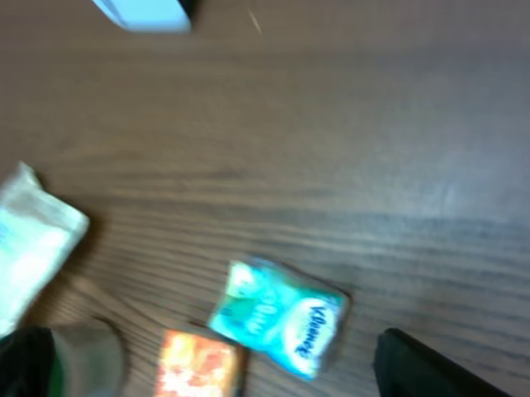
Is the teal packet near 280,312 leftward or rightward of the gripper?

Pretty sure it's right.

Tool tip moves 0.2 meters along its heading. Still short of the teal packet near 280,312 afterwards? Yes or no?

No

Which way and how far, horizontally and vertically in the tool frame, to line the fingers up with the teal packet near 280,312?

Move 0.033 meters right and 0.073 meters down.

